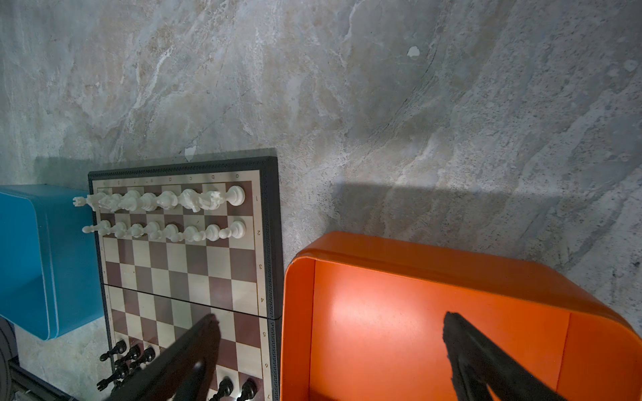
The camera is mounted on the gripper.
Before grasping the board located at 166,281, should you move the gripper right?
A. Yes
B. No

B

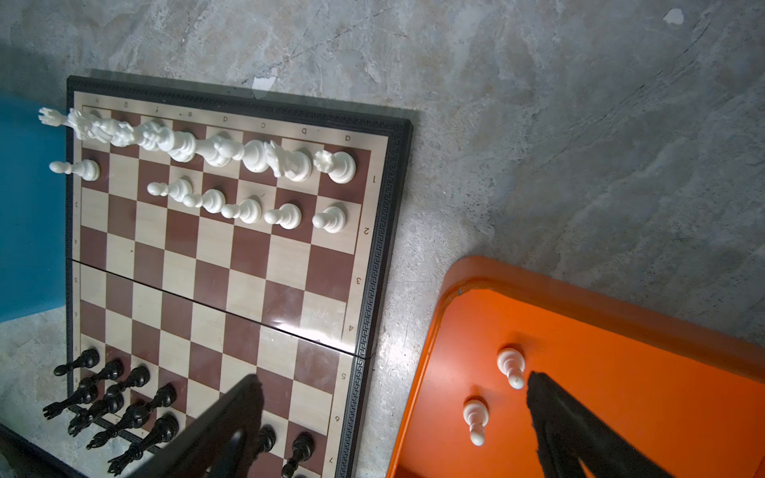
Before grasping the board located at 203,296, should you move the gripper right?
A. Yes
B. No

B

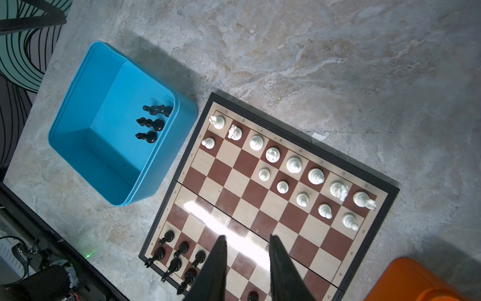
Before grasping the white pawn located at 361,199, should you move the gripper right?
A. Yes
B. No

A

